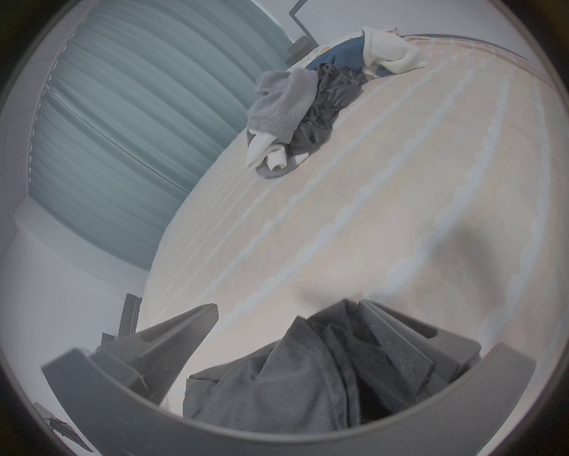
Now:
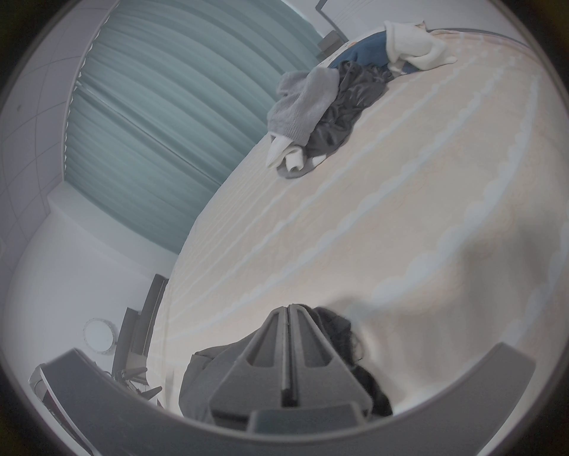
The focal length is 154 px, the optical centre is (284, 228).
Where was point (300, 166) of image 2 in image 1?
[282, 165]
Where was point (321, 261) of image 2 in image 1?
[324, 256]
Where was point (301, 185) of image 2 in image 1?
[285, 184]
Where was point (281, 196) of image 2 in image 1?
[263, 197]
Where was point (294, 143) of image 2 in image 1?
[277, 141]
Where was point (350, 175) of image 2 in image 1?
[338, 170]
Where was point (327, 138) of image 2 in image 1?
[309, 136]
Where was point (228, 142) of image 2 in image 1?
[195, 147]
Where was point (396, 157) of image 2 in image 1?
[382, 152]
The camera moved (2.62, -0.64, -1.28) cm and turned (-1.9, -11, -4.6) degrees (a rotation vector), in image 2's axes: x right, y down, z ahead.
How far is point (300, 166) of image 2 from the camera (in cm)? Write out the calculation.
Same point in image 1: (282, 165)
Lens distortion: small
Corrected for the turn = (282, 165) rotated by (1.9, 11, 4.6) degrees = (318, 159)
Disparity in x = 318 - 300 = 18 px
Pixels from centre = 318 - 284 = 34 px
Depth = (focal length * move right - pixels from centre * move ahead) / disparity = (154 * 2.62 - 34 * (-1.28)) / 18 = (403.48 - (-43.52)) / 18 = 447 / 18 = 24.8 cm
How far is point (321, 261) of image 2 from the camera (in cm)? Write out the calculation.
Same point in image 1: (324, 256)
Lens distortion: small
Corrected for the turn = (324, 256) rotated by (1.9, 11, 4.6) degrees = (355, 257)
Disparity in x = 355 - 321 = 34 px
Pixels from centre = 355 - 284 = 71 px
Depth = (focal length * move right - pixels from centre * move ahead) / disparity = (154 * 2.62 - 71 * (-1.28)) / 34 = (403.48 - (-90.88)) / 34 = 494.36 / 34 = 14.5 cm
